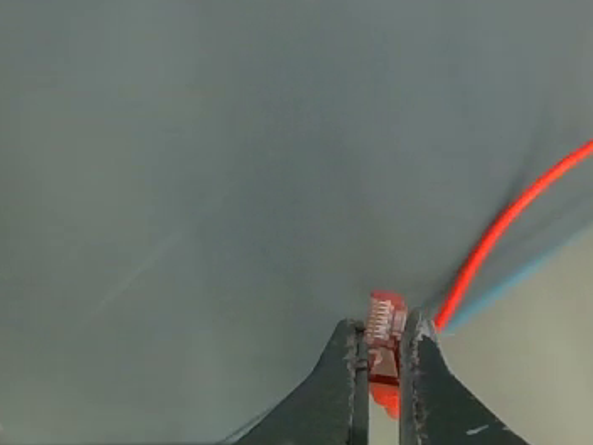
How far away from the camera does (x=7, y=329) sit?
249mm

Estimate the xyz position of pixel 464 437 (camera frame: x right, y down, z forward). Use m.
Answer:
(0.021, 0.027, 0.079)

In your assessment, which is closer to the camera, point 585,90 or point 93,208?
point 93,208

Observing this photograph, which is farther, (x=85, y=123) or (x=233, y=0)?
(x=233, y=0)

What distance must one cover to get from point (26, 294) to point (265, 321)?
9.5cm

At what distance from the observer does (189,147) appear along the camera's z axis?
0.951 ft

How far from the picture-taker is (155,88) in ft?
0.94

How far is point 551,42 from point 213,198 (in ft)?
0.84

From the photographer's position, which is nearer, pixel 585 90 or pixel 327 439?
pixel 327 439

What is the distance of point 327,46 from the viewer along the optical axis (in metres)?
0.33

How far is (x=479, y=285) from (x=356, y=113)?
0.379 feet

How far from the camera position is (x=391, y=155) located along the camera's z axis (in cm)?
33.8

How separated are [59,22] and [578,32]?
323mm

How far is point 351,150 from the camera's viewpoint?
0.33m

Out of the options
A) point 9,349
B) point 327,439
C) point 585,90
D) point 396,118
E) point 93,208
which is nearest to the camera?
point 327,439

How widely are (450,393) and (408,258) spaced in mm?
242

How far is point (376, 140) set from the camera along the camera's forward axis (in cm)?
33.5

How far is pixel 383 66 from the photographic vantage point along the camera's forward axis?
1.128ft

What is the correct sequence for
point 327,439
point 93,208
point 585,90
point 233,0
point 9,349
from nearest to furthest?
point 327,439 → point 9,349 → point 93,208 → point 233,0 → point 585,90

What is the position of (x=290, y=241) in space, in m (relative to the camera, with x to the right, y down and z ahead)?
(-0.002, 0.009, 0.305)

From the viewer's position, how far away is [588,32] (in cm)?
43.0

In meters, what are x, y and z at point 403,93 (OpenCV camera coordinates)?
(0.057, -0.068, 0.348)

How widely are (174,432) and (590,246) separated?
0.34 metres
